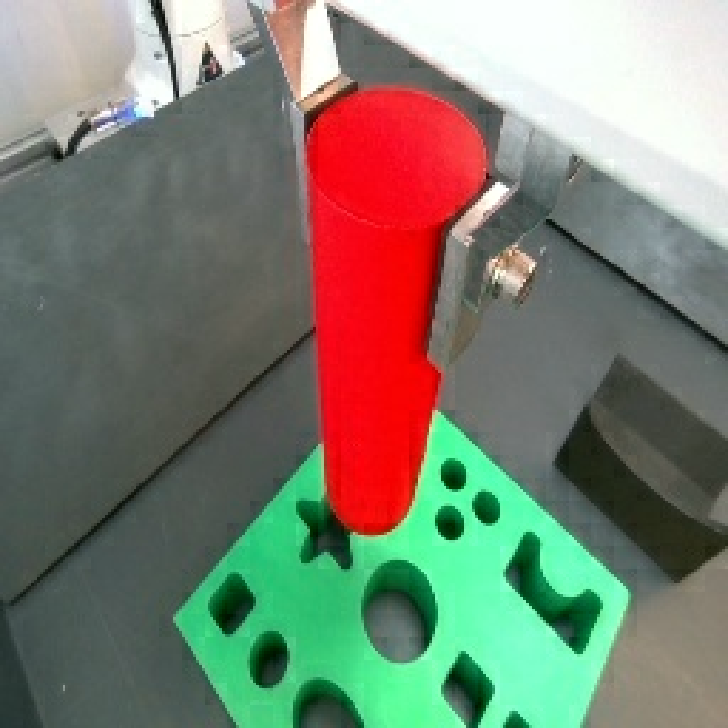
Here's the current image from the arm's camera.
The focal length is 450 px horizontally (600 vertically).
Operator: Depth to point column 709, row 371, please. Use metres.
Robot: 0.473
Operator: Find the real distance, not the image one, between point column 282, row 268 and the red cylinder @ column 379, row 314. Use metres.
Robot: 0.356
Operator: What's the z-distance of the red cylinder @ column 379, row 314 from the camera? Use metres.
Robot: 0.129
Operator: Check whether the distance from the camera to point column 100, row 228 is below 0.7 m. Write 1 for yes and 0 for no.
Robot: 1
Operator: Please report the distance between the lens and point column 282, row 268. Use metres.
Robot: 0.469
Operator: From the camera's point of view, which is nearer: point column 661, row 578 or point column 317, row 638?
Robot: point column 317, row 638
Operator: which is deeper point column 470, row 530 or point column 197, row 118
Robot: point column 197, row 118
